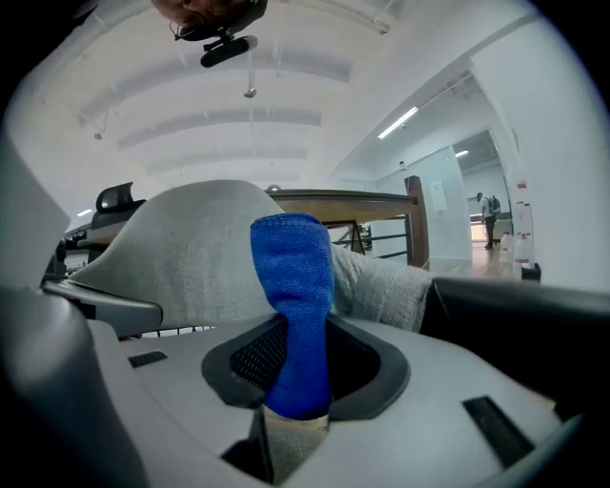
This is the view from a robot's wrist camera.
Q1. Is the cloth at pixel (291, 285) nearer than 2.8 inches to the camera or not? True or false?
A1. False.

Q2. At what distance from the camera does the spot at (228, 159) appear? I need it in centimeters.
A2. 384.0 centimeters.

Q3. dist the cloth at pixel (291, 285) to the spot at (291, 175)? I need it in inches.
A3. 232.9 inches.

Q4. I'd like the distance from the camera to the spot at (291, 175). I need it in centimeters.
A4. 533.9 centimeters.

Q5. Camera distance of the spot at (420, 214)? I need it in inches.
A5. 52.2 inches.

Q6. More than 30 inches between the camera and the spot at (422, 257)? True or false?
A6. True.

